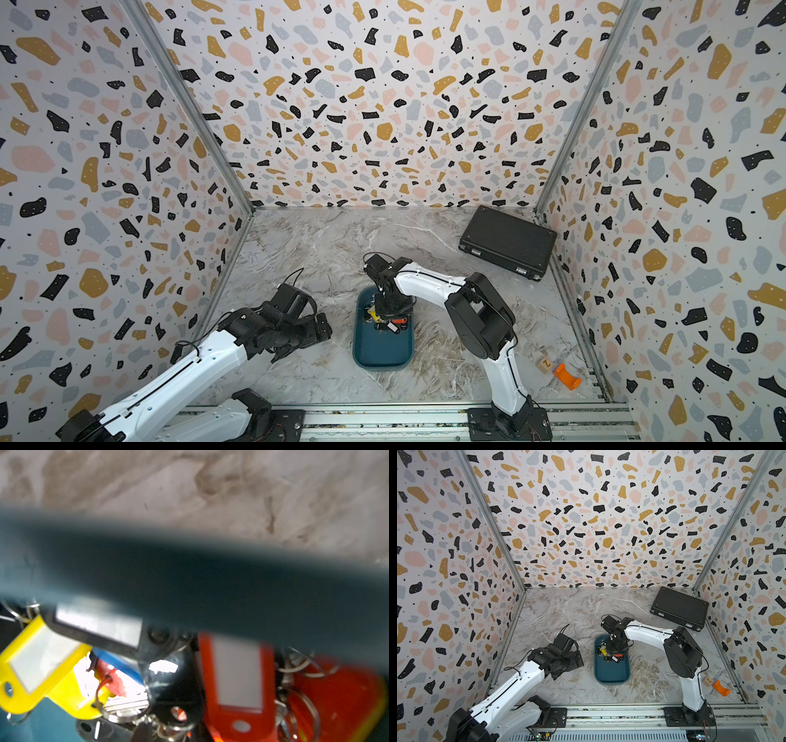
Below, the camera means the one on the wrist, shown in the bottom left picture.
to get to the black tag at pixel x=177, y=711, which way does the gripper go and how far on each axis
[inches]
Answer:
I'd say 0.1 in right, 0.8 in up and 0.3 in back.
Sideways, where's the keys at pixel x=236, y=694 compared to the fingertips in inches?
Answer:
About 0.8 in right, I think.
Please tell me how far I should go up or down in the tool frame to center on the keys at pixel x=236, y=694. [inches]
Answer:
Approximately 1.3 in up.
